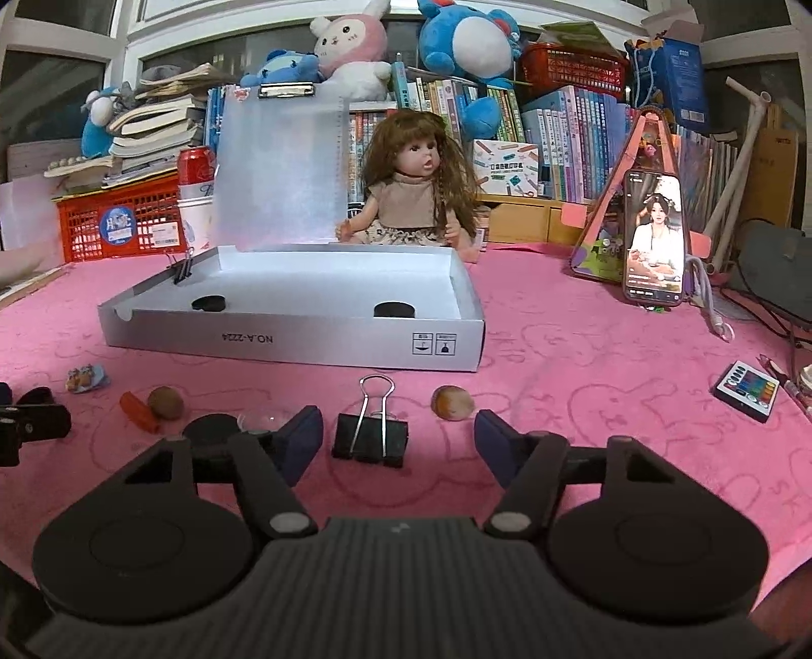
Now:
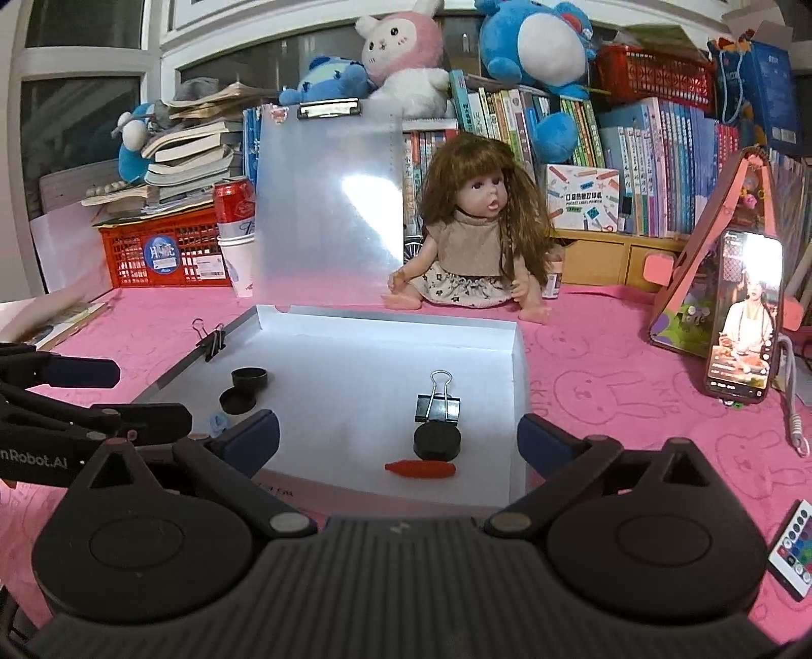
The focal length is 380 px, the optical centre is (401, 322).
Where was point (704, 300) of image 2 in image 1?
[617, 234]
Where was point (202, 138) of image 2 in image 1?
[169, 112]
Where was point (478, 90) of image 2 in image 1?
[416, 80]
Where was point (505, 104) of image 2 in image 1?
[439, 91]
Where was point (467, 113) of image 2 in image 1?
[405, 98]
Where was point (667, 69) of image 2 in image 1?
[583, 63]
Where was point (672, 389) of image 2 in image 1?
[595, 299]
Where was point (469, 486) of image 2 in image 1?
hidden
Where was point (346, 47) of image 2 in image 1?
[299, 45]
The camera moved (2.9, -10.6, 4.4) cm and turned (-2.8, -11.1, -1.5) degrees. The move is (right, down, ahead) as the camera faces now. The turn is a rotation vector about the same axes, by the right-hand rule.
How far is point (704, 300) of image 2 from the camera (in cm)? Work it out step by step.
Match in image 1: (617, 234)
Lens distortion: too large to triangulate
Depth by eye ≈ 32.8 cm
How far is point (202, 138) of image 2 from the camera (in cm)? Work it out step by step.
Match in image 1: (169, 112)
Lens distortion: too large to triangulate
Depth by eye ≈ 51.6 cm
